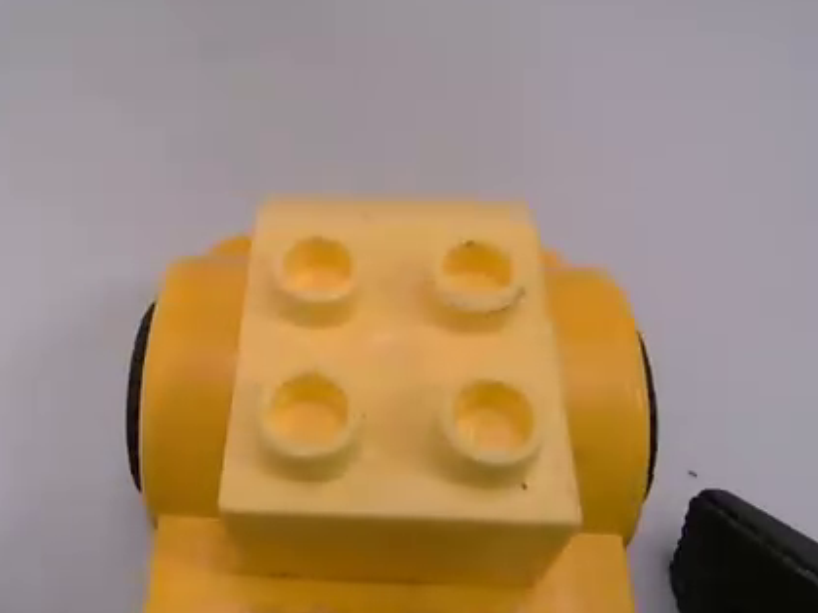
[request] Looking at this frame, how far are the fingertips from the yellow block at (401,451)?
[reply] 1.1 in
